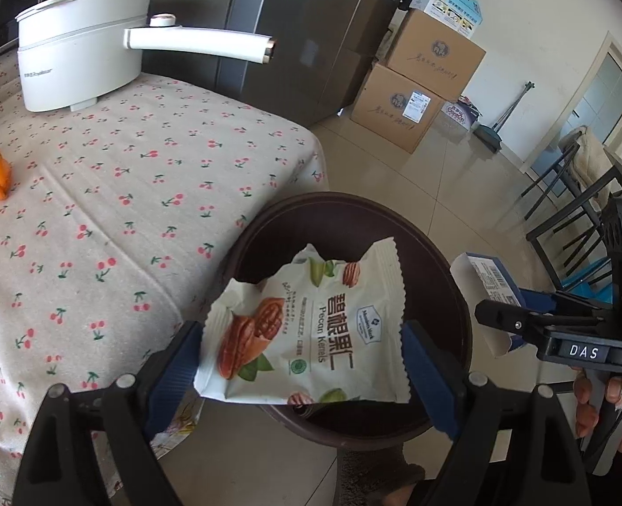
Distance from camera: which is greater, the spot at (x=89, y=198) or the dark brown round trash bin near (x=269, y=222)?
the dark brown round trash bin near (x=269, y=222)
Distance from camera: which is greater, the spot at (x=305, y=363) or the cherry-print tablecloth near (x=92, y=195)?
the cherry-print tablecloth near (x=92, y=195)
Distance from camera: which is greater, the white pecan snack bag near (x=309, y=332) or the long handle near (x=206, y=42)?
the long handle
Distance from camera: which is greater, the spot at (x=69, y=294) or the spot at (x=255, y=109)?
the spot at (x=255, y=109)
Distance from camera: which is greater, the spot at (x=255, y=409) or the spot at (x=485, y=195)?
the spot at (x=485, y=195)
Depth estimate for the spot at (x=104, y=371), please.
10.6cm
